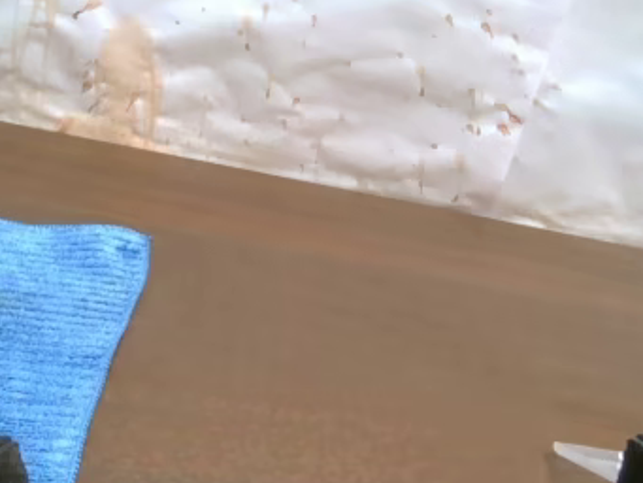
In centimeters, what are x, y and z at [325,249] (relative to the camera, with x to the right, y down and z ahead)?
(0.3, 0.7, 50.8)

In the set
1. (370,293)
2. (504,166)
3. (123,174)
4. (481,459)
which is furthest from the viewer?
(504,166)

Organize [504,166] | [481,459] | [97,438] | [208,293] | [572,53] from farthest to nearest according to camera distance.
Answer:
1. [504,166]
2. [572,53]
3. [208,293]
4. [481,459]
5. [97,438]

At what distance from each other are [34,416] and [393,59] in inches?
17.20

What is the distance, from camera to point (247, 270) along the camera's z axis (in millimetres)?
453

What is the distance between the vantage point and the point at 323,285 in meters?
0.46

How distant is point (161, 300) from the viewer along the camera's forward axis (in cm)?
39.7

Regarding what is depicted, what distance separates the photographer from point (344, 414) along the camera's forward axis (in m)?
0.35

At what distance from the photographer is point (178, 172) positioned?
1.863 feet

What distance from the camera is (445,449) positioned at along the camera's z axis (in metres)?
0.34

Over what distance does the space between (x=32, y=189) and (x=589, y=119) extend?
1.720 feet

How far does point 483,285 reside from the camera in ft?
1.71

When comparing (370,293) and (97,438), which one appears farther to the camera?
(370,293)

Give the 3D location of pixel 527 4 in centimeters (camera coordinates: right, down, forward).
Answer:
(18.8, -21.7, 56.6)

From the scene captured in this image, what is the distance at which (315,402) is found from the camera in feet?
1.15

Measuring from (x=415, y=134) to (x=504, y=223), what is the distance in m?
0.14

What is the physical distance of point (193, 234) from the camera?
0.48 meters

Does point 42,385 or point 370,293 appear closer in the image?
point 42,385

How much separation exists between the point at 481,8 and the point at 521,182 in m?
0.18

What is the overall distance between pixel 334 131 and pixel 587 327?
0.29 metres

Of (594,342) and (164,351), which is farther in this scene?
(594,342)

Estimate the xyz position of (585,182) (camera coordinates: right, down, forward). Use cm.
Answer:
(27.8, -6.3, 65.1)

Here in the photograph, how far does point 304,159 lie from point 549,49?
0.26m
